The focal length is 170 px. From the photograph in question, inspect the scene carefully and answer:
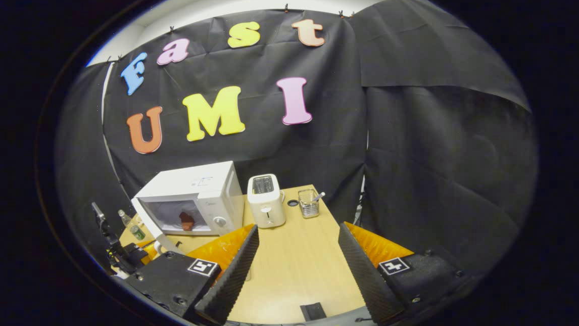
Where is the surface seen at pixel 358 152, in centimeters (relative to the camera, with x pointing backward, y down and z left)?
(-99.8, -7.7, -45.6)

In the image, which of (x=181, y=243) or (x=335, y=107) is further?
(x=335, y=107)

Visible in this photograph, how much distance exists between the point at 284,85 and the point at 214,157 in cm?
62.1

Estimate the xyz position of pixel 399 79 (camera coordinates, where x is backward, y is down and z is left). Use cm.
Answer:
(-56.5, -48.3, -55.0)

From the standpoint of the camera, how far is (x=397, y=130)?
69.8cm

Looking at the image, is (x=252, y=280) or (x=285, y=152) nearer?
(x=252, y=280)

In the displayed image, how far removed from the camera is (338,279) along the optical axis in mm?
346

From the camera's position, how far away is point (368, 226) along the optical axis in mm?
1163

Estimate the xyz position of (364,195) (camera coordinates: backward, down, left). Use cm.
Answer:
(-117.8, 29.4, -59.9)

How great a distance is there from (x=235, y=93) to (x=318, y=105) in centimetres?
48.6

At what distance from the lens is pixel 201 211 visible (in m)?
0.462

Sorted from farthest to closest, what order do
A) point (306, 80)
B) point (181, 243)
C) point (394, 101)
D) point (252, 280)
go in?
1. point (306, 80)
2. point (394, 101)
3. point (181, 243)
4. point (252, 280)

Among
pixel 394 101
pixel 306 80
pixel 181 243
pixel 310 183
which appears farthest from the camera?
pixel 310 183

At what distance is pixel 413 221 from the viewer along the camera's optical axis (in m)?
0.656

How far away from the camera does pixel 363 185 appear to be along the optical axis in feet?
3.729

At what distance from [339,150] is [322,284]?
0.841 meters

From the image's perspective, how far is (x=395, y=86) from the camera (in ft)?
2.004

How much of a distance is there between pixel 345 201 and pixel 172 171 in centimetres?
118.0

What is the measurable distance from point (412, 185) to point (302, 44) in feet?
3.651

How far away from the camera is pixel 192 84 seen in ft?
2.363

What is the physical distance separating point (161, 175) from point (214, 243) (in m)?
0.771

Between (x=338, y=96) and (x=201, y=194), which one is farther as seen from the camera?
(x=338, y=96)

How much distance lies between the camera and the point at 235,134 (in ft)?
2.877
